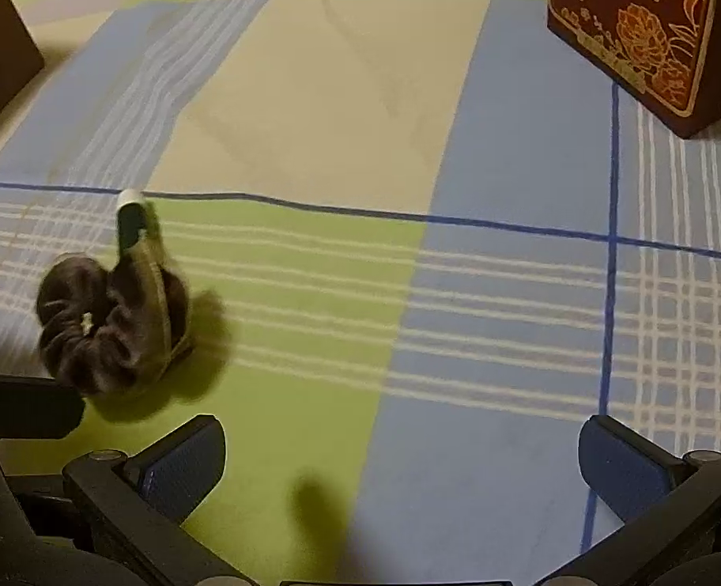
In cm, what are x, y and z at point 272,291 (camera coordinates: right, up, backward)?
(-3.6, 0.1, -23.6)

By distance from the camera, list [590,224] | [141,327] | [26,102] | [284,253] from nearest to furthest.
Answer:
[141,327] < [590,224] < [284,253] < [26,102]

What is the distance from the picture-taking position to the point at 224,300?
238mm

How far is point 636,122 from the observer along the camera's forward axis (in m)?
0.245

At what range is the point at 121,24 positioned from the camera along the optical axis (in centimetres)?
38.4

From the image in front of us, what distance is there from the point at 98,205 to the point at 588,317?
24.1 centimetres

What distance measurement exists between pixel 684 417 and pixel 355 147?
0.183m

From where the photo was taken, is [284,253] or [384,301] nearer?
[384,301]

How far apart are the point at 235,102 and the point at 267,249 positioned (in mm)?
106

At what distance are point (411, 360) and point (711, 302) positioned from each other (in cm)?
11.7

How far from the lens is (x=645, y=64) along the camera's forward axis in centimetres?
22.7

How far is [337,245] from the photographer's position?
0.241 metres

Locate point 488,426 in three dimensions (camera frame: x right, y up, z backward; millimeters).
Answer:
(43, -45, -190)

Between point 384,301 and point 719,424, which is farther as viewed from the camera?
point 384,301

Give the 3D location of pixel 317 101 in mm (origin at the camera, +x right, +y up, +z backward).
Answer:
(-23, 98, -290)

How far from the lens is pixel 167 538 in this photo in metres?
0.069

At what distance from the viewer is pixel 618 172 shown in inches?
9.14

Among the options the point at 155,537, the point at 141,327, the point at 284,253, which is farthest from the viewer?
the point at 284,253

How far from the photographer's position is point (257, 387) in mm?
215

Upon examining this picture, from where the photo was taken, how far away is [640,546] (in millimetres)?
63

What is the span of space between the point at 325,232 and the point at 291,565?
134mm

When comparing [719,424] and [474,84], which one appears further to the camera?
[474,84]
